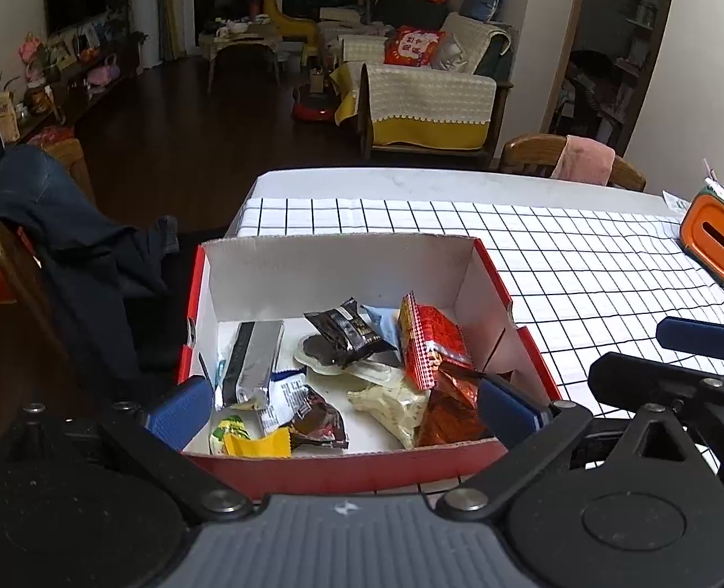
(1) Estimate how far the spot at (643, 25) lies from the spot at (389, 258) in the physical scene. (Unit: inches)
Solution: It comes to 138.8 in.
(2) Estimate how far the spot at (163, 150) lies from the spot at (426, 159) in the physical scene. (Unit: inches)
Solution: It comes to 62.8 in.
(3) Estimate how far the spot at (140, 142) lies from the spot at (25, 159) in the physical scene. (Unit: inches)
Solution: It comes to 80.1 in.
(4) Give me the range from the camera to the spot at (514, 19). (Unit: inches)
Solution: I'd estimate 73.7 in.
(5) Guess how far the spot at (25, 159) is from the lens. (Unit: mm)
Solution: I'd estimate 590 mm.
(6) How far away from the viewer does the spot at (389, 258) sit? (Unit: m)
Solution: The camera is 0.428 m from the spot at (389, 258).
